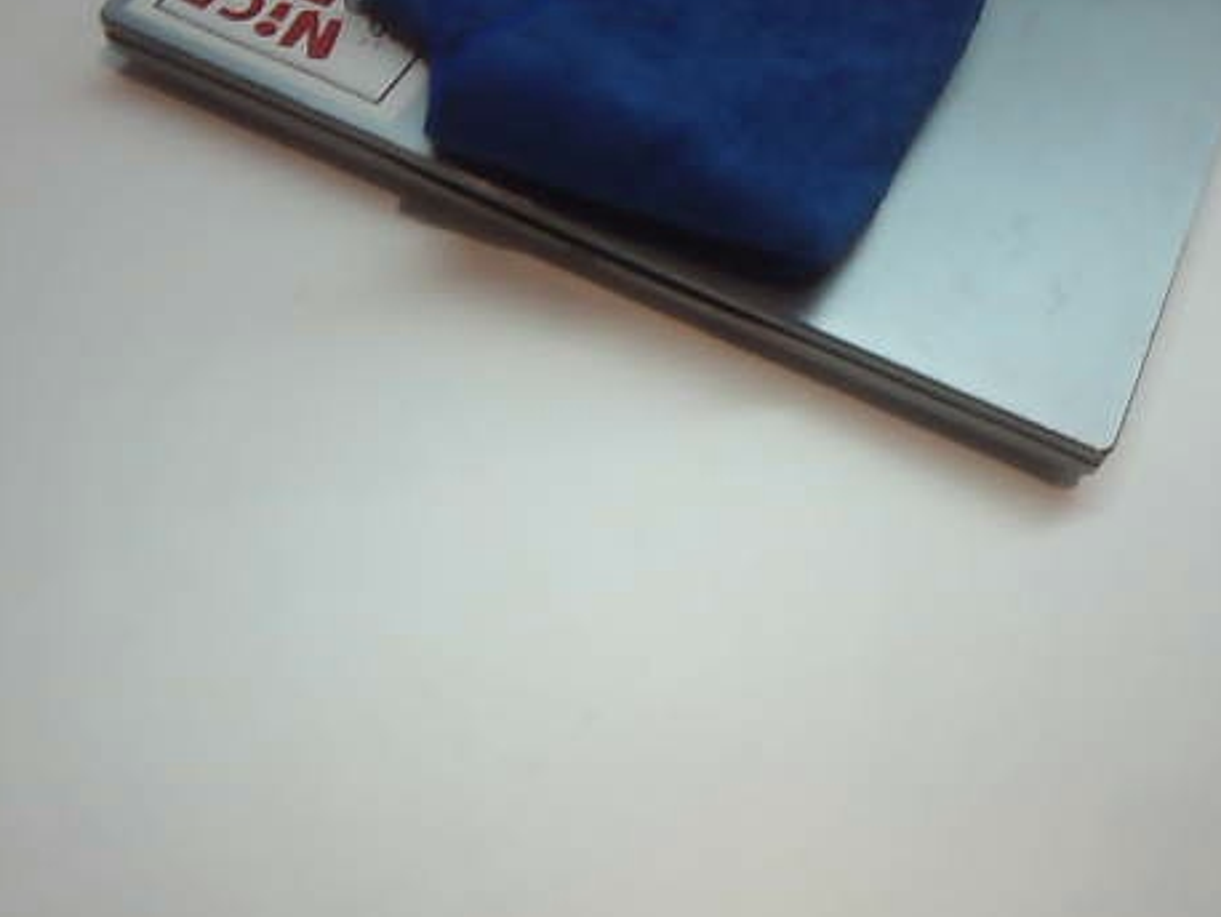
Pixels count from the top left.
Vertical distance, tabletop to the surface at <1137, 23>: 2 cm
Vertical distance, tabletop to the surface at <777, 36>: 4 cm
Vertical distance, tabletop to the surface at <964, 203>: 2 cm
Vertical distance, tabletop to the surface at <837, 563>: 0 cm
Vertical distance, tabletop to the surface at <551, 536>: 0 cm
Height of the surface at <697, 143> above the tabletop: 5 cm
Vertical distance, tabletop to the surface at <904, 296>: 2 cm
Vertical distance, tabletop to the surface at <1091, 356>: 2 cm
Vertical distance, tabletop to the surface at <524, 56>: 5 cm
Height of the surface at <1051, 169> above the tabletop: 2 cm
